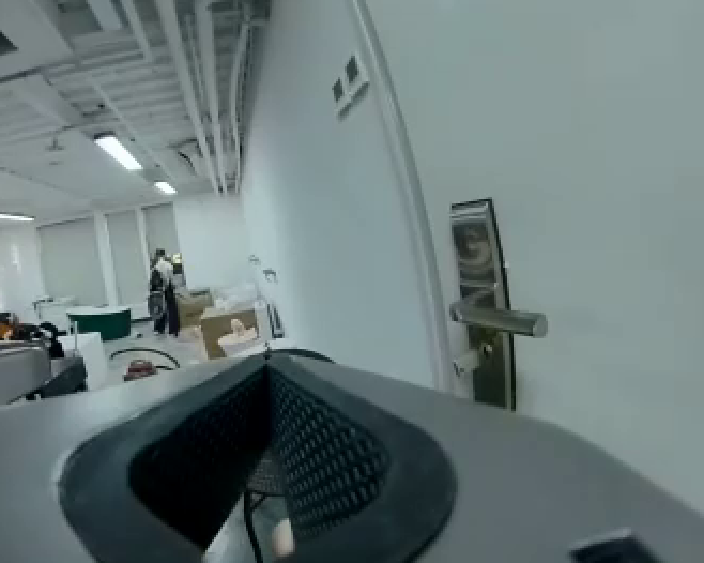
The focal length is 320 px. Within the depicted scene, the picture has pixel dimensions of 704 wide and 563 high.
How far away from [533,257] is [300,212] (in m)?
1.345

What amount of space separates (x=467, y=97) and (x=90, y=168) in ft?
13.511

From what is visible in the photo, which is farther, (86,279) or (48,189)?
(86,279)

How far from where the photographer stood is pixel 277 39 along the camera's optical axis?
45.21 inches

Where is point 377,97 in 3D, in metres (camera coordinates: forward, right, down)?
(0.641, 0.071, -0.393)

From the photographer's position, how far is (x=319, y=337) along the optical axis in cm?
179.3

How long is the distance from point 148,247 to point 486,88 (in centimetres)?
492.3

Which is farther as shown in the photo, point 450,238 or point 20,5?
point 20,5

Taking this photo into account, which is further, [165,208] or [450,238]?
[165,208]

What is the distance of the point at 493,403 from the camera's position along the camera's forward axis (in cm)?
46.0

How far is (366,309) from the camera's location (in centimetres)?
104.0

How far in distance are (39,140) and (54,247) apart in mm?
2456

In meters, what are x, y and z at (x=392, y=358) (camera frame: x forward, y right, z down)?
(0.930, 0.113, 0.212)

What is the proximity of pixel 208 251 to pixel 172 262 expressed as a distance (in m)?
0.602

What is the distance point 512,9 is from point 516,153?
151mm

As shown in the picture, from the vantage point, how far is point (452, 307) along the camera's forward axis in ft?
1.398

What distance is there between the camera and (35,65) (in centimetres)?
95.0

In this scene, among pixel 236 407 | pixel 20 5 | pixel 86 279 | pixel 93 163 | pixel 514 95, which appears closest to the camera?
pixel 236 407

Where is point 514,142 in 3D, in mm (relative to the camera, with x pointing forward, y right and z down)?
(329, 184, -141)

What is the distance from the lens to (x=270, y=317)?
138.24 inches

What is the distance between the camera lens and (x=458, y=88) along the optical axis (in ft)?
1.188

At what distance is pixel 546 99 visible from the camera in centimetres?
27.7

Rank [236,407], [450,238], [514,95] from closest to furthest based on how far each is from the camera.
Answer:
1. [236,407]
2. [514,95]
3. [450,238]
